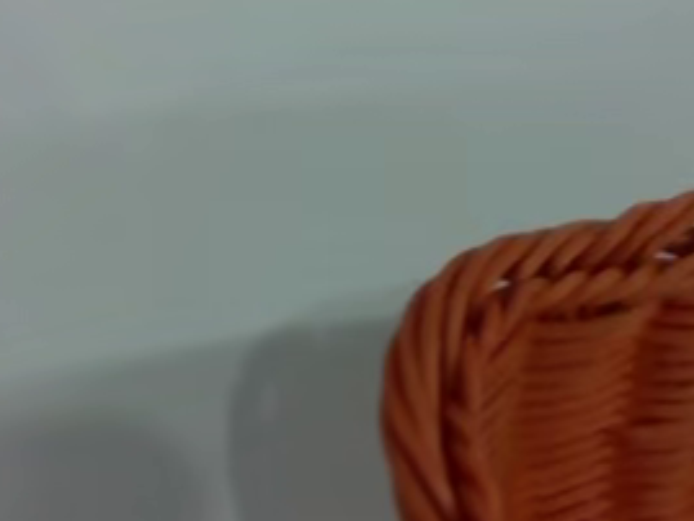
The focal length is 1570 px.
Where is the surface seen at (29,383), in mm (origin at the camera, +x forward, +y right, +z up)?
(327, -67, -26)

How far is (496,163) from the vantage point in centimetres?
38.4

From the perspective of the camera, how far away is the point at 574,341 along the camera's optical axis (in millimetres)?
274

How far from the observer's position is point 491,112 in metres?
0.392

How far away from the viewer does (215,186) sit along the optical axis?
363 mm

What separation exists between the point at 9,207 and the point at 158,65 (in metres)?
0.055

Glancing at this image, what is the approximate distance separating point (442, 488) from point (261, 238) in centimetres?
13.6

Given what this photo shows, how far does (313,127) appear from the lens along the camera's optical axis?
37.8 centimetres

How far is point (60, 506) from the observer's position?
0.315 meters

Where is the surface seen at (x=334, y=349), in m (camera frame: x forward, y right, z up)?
(0.347, -0.003, -0.020)

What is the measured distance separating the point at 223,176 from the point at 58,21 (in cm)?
5.8

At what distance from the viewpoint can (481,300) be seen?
25.5cm

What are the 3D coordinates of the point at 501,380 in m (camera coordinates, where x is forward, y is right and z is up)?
(0.268, 0.026, -0.020)

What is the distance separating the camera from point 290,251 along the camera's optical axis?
0.358m

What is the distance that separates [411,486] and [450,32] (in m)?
0.192

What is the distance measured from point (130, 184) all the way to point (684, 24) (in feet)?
0.520

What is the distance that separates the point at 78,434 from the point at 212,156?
0.079 m

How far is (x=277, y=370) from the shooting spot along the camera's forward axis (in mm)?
342
